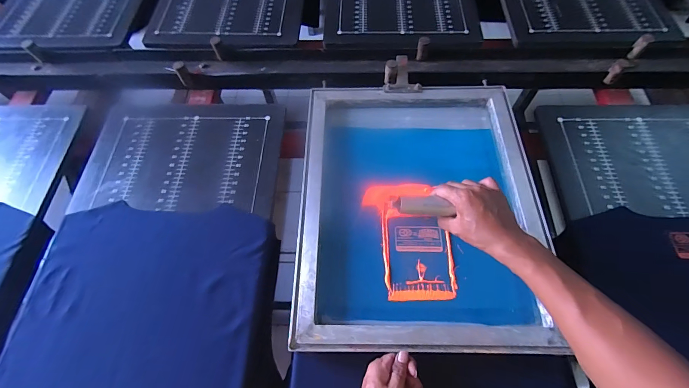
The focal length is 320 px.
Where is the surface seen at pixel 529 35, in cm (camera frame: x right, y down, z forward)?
(44.8, -38.2, 77.9)

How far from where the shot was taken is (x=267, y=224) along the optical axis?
0.60 m

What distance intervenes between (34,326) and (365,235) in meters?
0.55

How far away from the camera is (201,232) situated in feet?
1.93

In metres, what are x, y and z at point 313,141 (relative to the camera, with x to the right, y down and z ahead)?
(-0.061, -0.105, 0.642)

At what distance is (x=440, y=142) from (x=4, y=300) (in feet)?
2.71

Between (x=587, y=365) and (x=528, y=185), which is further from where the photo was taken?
(x=528, y=185)

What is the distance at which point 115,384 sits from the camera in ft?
1.63

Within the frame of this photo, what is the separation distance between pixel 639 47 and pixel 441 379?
806mm

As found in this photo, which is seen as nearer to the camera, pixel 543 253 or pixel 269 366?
pixel 543 253

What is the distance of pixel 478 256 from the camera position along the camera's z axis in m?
0.54

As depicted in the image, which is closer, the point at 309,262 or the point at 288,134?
the point at 309,262

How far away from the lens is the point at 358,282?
1.749 feet

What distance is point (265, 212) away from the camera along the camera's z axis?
611mm

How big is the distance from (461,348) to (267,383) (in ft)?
1.01

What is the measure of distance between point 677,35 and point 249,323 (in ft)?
3.68

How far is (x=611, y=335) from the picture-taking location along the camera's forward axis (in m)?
0.31

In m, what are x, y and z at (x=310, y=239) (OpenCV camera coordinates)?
(-0.057, 0.076, 0.541)

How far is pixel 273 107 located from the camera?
70.7cm

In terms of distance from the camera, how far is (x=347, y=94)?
2.274 feet

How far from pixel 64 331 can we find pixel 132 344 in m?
0.11

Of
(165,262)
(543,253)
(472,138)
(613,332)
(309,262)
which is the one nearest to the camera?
(613,332)

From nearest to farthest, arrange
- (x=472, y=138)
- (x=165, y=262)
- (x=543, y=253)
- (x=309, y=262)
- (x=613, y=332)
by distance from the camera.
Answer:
(x=613, y=332), (x=543, y=253), (x=309, y=262), (x=165, y=262), (x=472, y=138)
